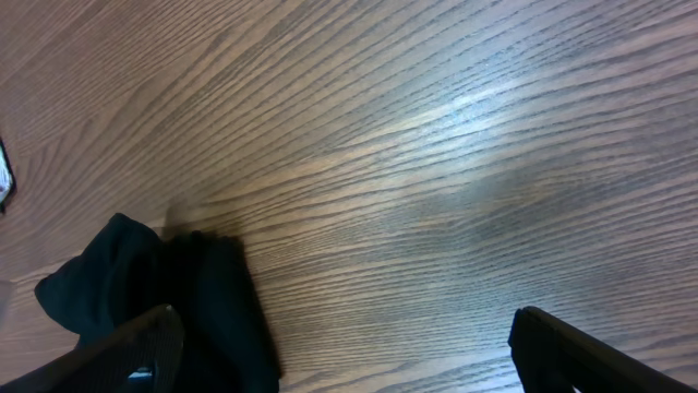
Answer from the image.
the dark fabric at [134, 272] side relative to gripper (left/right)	left
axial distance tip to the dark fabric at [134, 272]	14.2 cm
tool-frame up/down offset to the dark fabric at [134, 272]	9.1 cm down
